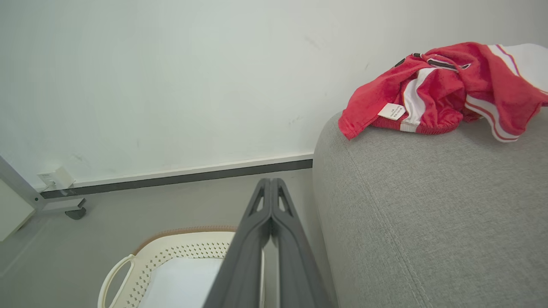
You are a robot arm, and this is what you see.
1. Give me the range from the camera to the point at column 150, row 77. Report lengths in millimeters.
620
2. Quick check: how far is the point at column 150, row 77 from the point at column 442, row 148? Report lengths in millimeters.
732
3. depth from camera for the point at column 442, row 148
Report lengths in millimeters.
257
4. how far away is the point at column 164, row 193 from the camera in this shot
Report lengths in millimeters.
847
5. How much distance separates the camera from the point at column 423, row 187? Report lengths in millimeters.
229
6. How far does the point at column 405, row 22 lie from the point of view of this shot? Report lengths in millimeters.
524
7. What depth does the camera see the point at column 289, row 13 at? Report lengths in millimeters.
521
